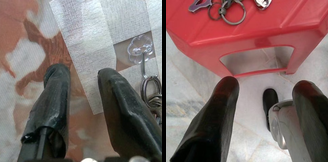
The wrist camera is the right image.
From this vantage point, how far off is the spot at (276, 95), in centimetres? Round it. 61 cm
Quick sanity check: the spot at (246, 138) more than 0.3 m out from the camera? Yes
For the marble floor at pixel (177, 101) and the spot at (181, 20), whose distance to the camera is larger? The marble floor at pixel (177, 101)
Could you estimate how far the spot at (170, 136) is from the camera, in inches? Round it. 27 in
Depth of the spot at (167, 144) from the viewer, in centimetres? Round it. 69 cm
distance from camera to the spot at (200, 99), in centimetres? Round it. 67 cm
